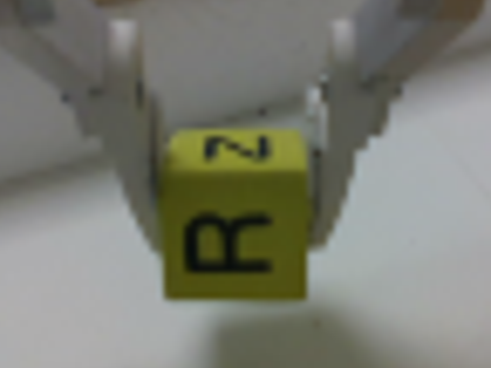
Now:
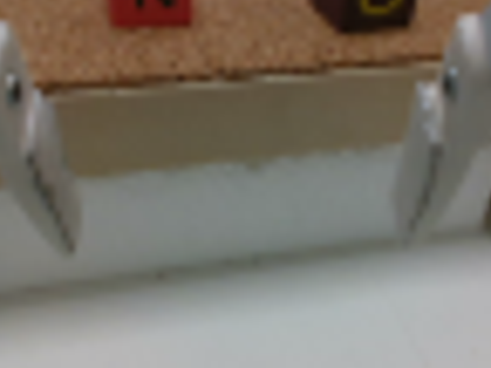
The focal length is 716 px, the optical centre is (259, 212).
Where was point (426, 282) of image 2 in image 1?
[473, 97]
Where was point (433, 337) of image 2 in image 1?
[486, 153]
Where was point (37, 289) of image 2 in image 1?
[17, 181]
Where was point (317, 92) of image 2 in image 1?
out of view
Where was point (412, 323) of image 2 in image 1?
[458, 142]
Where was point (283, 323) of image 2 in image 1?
hidden
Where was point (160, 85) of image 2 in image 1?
out of view
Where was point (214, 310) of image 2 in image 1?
hidden
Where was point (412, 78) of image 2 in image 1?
out of view
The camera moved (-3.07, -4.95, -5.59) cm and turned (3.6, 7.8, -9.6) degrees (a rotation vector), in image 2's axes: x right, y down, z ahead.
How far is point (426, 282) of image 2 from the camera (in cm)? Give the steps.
Same point in image 1: (473, 97)
Lens distortion: small
Corrected for the turn = (473, 97) rotated by (-3.6, -7.8, 9.6) degrees = (381, 173)
Shift in y = 173 - 282 = -109 px
Pixels from centre = 173 - 212 = -39 px
Depth = (focal length * move down - pixels from centre * move ahead) / shift = (716 * (-4.95) - (-39) * (-5.59)) / (-109) = (-3544.2 - 218.01) / (-109) = -3762.21 / (-109) = 34.5 cm
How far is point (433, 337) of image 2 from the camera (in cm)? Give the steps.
Same point in image 1: (486, 153)
Lens distortion: small
Corrected for the turn = (486, 153) rotated by (-3.6, -7.8, 9.6) degrees = (385, 229)
Shift in y = 229 - 337 = -108 px
Pixels from centre = 229 - 212 = 17 px
Depth = (focal length * move down - pixels from centre * move ahead) / shift = (716 * (-4.95) - 17 * (-5.59)) / (-108) = (-3544.2 - (-95.03)) / (-108) = -3449.17 / (-108) = 31.9 cm
